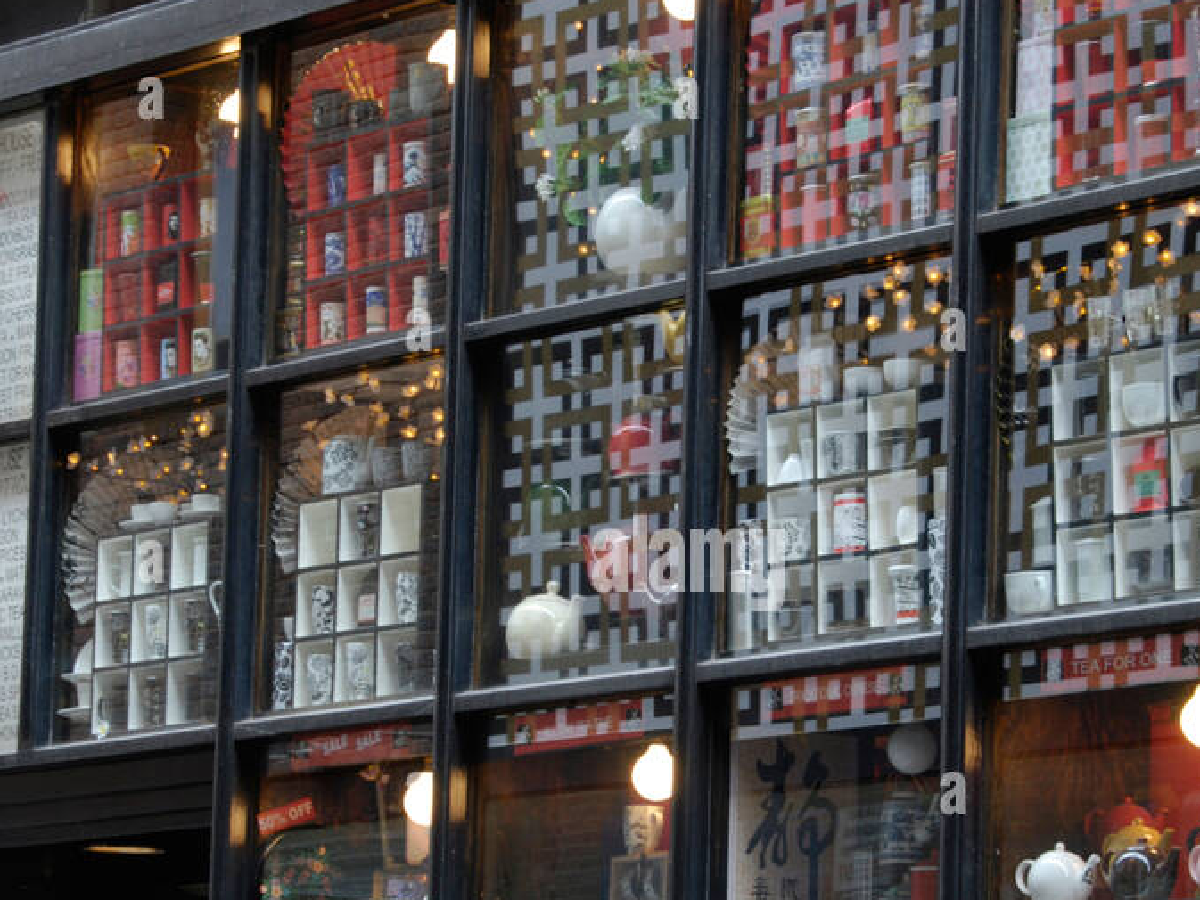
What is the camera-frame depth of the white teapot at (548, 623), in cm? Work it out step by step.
Edges: (552, 579), (552, 660)
Real span across the line of sight ≈ 21.1 cm
Apparent span = 660 − 579 = 81 px
Focal length ≈ 3170 px
Distance = focal length × real span ÷ apparent span = 3170 × 21.1 ÷ 81 = 825.8 cm
